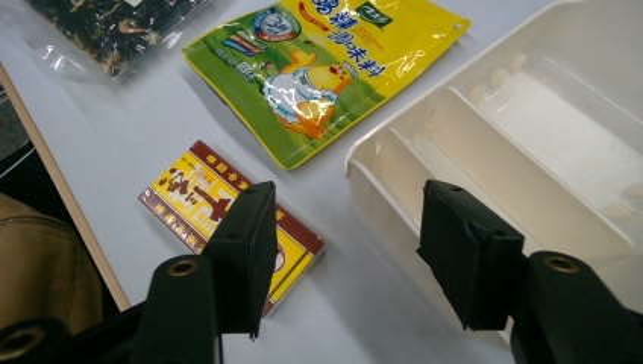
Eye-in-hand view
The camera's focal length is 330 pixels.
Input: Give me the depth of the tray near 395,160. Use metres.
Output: 0.213 metres.
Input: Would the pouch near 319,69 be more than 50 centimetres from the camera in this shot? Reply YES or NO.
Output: NO.
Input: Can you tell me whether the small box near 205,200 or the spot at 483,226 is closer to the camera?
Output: The spot at 483,226.
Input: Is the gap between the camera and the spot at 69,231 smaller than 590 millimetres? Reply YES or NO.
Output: YES.
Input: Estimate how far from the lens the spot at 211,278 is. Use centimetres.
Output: 6.4 centimetres.
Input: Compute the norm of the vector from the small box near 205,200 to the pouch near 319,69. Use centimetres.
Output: 13.4 centimetres.
